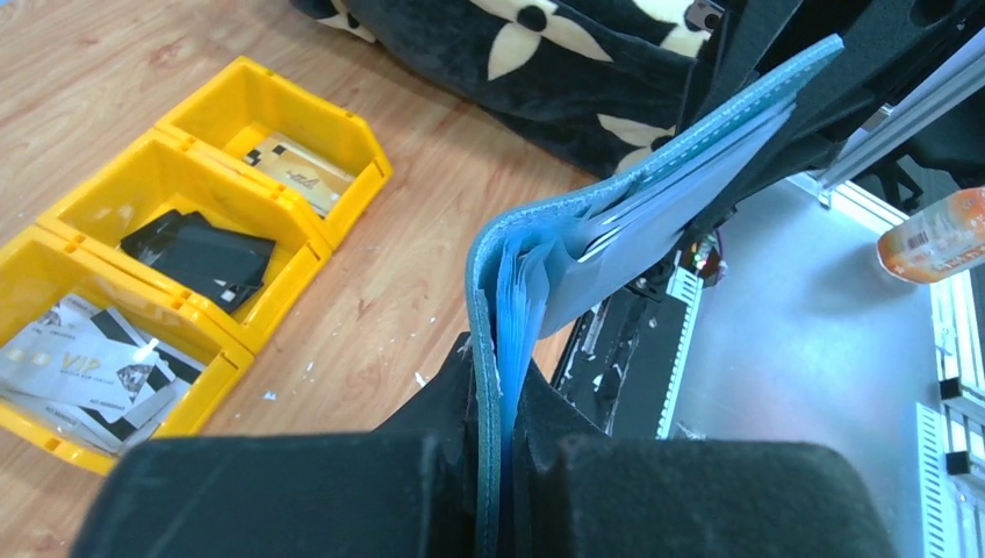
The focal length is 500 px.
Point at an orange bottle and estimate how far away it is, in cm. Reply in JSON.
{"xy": [932, 247], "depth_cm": 70.8}
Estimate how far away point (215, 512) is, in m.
0.031
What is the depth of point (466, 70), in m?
0.561
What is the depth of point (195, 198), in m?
0.483
